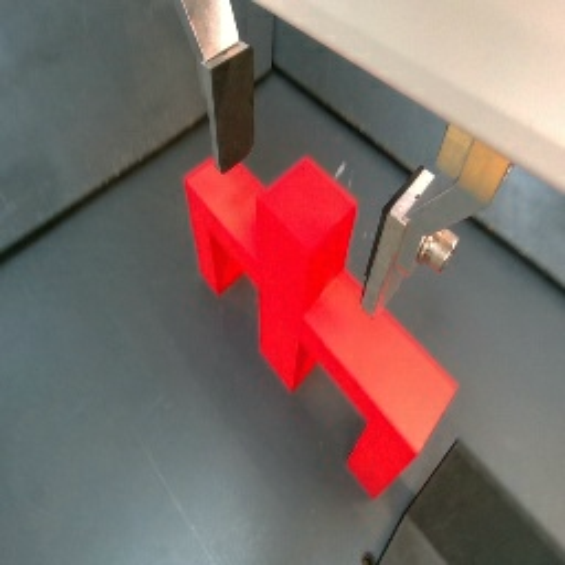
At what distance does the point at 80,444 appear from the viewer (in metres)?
0.194

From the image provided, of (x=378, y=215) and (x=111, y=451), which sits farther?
(x=378, y=215)

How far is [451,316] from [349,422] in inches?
3.77

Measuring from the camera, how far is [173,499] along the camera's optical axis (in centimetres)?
18.3

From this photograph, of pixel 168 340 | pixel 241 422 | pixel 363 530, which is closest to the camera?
pixel 363 530

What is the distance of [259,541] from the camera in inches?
6.93

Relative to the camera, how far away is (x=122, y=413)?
0.665 ft

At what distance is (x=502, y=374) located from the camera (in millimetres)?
220

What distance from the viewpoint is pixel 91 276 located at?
245 millimetres

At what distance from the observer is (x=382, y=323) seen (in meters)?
0.156

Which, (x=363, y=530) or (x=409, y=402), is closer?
(x=409, y=402)

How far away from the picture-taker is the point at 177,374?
215mm

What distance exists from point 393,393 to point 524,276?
0.181m

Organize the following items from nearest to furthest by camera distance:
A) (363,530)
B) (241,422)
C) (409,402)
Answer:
(409,402) → (363,530) → (241,422)

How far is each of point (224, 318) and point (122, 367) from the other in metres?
0.067

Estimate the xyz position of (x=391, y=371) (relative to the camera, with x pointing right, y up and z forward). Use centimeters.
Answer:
(4.9, -2.8, 14.6)

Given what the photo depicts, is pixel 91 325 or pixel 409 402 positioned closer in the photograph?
pixel 409 402

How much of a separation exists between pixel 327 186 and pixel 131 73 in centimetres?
21.9

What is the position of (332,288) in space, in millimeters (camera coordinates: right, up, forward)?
(27, -1, 164)

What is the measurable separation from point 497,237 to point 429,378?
0.558 ft

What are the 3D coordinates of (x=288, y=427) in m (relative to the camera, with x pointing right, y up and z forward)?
(0.007, -0.062, 0.202)

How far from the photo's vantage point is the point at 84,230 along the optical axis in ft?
0.865

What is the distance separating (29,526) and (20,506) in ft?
0.033
